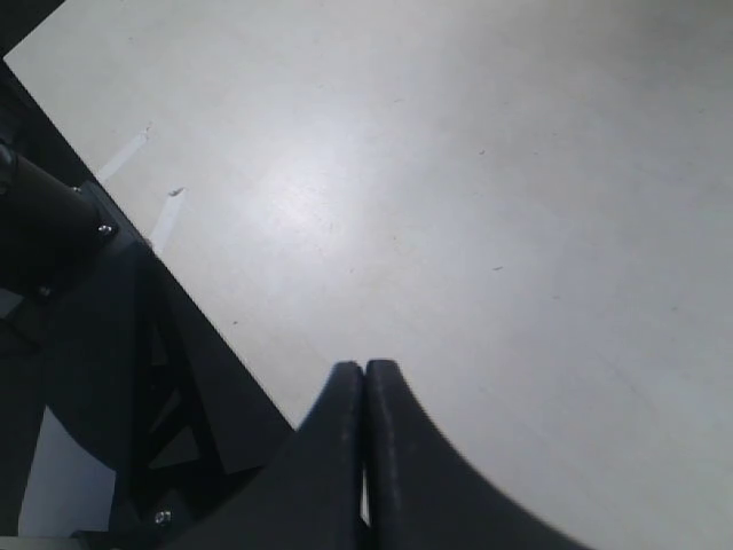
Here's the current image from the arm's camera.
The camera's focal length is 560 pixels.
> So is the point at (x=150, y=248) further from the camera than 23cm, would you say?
yes
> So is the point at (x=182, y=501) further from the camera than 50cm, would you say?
no
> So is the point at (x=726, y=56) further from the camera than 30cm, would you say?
yes
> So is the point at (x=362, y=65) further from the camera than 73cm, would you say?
no
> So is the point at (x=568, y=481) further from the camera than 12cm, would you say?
yes
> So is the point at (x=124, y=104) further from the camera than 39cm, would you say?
yes
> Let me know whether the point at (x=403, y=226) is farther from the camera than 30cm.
yes
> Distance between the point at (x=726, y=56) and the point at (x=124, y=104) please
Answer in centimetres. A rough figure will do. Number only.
57
